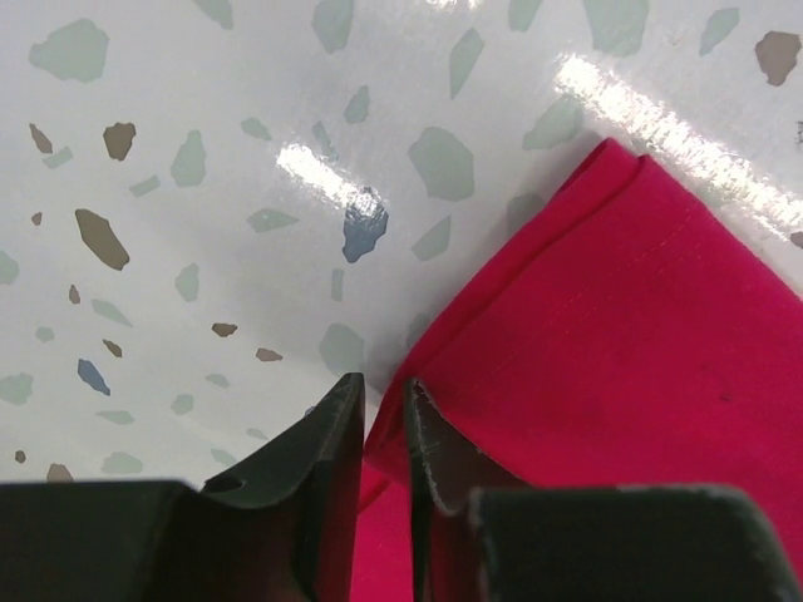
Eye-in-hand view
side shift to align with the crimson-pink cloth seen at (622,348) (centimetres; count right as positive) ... 6.9
